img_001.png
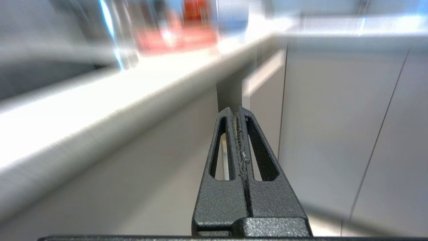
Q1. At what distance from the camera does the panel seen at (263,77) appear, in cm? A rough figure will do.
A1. About 61cm

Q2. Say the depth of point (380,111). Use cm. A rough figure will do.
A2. About 66cm

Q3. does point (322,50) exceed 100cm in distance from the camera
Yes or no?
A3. No

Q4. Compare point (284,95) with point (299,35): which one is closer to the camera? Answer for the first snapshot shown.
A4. Point (299,35)

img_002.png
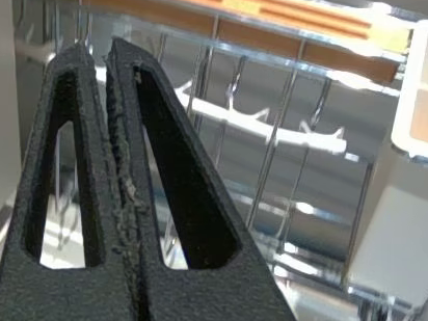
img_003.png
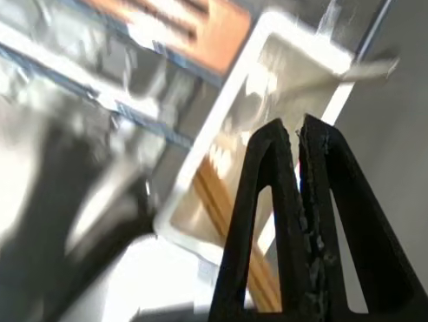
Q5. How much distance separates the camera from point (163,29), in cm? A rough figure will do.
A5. About 37cm

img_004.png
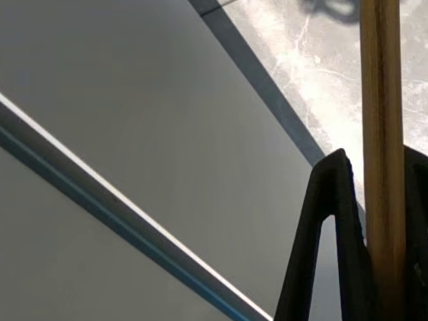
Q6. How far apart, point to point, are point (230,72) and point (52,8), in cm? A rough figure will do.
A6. About 31cm

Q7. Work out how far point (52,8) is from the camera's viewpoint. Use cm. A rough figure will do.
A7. About 48cm

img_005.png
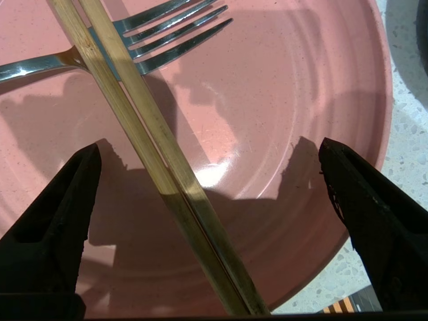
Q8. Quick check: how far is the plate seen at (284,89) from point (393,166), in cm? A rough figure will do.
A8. About 8cm

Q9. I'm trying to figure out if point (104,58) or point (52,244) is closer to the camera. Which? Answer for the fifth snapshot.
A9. Point (52,244)

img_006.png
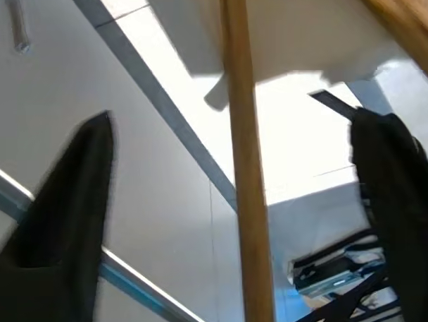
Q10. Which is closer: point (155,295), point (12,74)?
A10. Point (12,74)

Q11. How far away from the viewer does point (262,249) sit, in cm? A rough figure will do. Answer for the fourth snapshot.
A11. About 65cm

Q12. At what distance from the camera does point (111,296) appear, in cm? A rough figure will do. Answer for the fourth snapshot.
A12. About 42cm

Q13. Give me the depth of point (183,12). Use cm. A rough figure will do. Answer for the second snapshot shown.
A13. About 60cm

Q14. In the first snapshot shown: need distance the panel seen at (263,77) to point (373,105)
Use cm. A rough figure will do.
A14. About 37cm

